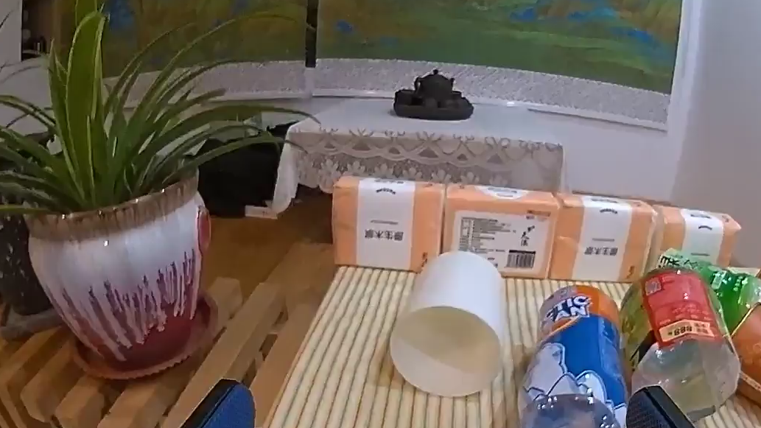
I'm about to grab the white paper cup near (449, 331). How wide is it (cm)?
Roughly 6.8 centimetres.
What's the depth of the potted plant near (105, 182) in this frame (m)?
0.264 metres or so.
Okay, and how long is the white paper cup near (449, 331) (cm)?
10.9 centimetres.
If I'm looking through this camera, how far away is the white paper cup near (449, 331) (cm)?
About 28.9 centimetres.
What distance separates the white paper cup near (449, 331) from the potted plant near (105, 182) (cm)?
Just about 27.3 centimetres.
